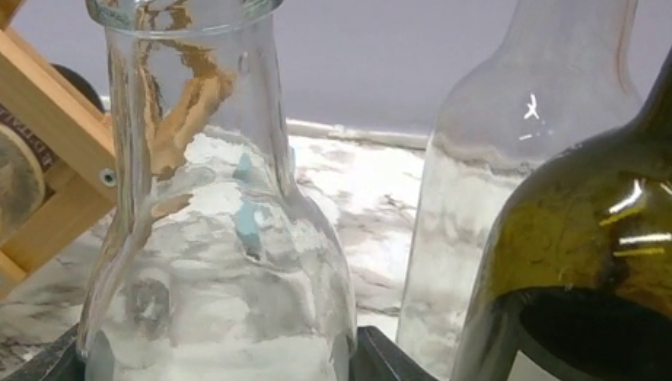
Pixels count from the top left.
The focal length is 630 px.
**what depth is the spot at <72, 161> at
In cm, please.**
22.4 centimetres

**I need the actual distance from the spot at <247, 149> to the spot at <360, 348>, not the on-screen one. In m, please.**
0.052 metres

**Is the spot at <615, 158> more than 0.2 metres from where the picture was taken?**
no

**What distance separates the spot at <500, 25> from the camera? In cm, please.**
54.9 centimetres

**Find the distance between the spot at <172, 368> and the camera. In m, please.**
0.097 metres

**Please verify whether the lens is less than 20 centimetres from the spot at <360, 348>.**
yes

